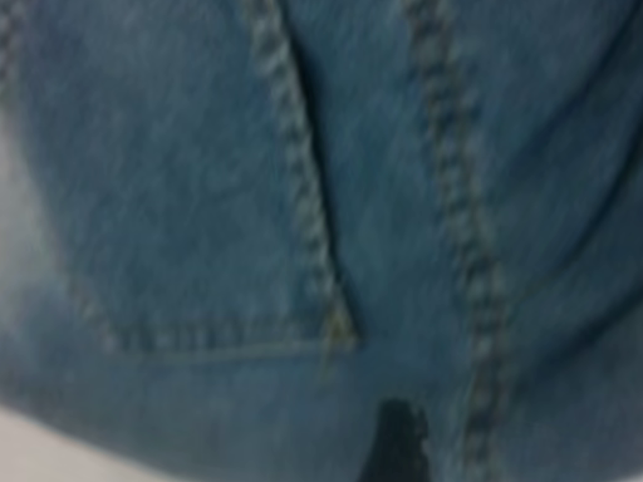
- Do you think pixel [103, 290] or pixel [396, 476] is closer to the camera?
- pixel [396, 476]
- What's the distance from my viewpoint to pixel [627, 295]?
- 142 mm
- I'm trying to tell which is farther from the camera, pixel [176, 344] or pixel [441, 151].
- pixel [176, 344]
- How much distance separates the camera from pixel [176, 313]?
- 234 mm
- Range to pixel [369, 215]?
- 175 mm
- Give the 3D distance separating pixel [176, 344] and pixel [441, 151].
- 118 mm
